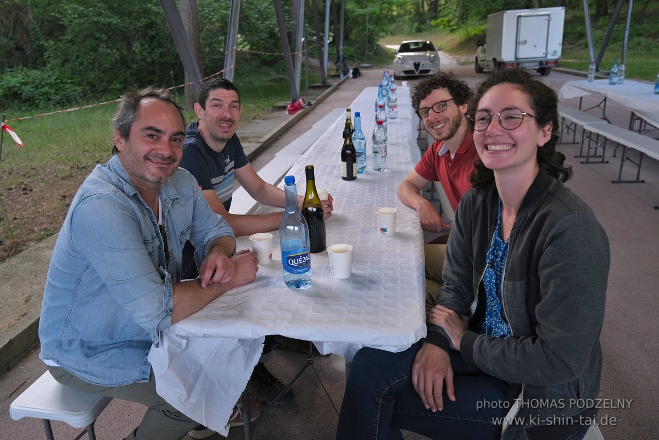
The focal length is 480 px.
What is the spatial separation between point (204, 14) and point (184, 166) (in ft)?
56.0

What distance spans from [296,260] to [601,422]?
5.29ft

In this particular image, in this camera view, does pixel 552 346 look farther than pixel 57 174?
No

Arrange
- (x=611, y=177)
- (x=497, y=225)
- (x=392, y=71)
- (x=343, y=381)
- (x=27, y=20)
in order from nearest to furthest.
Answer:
(x=497, y=225) < (x=343, y=381) < (x=611, y=177) < (x=27, y=20) < (x=392, y=71)

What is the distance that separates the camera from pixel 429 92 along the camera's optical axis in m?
2.72

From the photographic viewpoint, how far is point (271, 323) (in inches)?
54.6

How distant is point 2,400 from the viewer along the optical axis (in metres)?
2.46

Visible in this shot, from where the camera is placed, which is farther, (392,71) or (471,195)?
(392,71)

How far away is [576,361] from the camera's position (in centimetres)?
127

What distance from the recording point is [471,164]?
2.50 metres

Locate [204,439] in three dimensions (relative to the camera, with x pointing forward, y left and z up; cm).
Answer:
(210, 55, -96)

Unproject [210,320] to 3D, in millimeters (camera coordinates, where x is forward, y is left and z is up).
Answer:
(1433, 355, -301)

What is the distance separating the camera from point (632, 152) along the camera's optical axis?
6.85 m

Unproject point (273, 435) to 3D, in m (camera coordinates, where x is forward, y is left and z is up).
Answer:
(2.13, 0.25, -0.95)

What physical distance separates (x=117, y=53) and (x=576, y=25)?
959 inches

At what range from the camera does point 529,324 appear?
1.39m

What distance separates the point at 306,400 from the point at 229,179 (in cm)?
126

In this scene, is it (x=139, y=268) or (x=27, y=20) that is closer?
(x=139, y=268)

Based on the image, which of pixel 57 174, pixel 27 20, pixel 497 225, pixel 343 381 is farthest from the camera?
pixel 27 20

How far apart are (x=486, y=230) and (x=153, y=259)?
3.65 ft

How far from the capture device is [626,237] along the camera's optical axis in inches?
158

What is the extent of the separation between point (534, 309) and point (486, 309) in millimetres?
274

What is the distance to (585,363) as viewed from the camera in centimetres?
128
